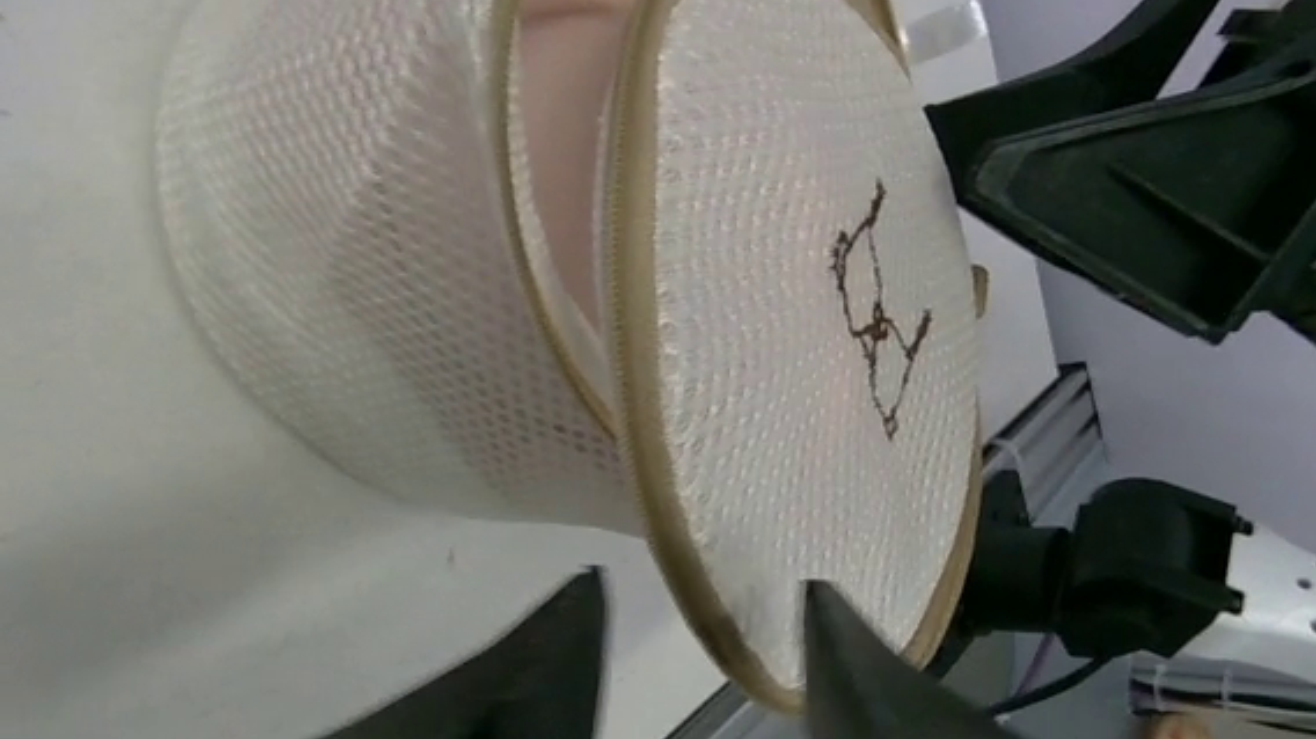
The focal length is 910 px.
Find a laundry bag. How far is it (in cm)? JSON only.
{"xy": [564, 223], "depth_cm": 16.3}
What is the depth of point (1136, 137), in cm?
21.3
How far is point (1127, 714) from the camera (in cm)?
80.7
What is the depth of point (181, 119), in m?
0.227
